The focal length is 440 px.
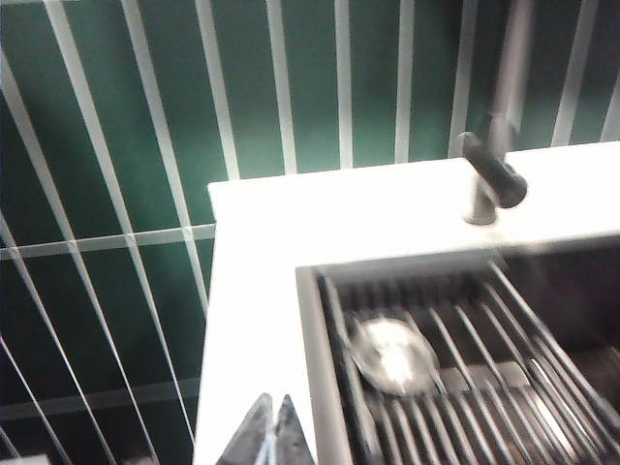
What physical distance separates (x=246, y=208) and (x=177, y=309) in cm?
20.8

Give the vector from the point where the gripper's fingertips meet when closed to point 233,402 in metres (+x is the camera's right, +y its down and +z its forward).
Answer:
(-0.061, 0.102, 0.271)

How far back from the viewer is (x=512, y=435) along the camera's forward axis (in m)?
0.396

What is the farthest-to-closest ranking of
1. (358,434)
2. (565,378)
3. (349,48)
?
(349,48), (565,378), (358,434)

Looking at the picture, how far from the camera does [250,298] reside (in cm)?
48.0

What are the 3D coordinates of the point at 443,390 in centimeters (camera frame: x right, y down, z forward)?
(12.4, 15.7, 44.0)

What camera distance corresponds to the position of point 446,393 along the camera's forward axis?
43.6 cm

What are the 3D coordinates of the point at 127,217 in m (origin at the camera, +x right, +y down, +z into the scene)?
(-0.260, -0.022, 0.600)

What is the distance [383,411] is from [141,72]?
1.495 feet

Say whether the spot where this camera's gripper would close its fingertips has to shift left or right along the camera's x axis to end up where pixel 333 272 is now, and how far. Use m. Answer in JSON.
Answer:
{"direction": "right", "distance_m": 0.027}

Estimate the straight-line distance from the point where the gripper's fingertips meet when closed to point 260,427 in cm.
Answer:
1.1

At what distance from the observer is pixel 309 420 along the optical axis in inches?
13.53

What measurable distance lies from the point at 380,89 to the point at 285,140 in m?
0.138

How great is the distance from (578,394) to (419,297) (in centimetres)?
19.4

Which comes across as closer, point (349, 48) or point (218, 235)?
point (349, 48)

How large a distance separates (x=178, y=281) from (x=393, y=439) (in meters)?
0.399

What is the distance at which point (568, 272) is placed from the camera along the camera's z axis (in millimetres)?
560

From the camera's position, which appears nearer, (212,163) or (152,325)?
(212,163)

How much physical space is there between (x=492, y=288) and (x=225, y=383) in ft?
1.062

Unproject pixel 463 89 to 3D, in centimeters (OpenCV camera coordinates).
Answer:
(19.0, -18.8, 57.7)

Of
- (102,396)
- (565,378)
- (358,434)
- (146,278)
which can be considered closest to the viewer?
(358,434)

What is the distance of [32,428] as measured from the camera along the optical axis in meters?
0.767

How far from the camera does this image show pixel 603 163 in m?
0.651

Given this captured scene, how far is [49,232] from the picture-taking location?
0.596 metres

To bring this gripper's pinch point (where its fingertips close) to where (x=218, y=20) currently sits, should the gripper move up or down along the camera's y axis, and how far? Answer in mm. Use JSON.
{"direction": "up", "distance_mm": 278}

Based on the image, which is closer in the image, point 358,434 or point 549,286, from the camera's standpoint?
point 358,434

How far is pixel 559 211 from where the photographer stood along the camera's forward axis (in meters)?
0.600
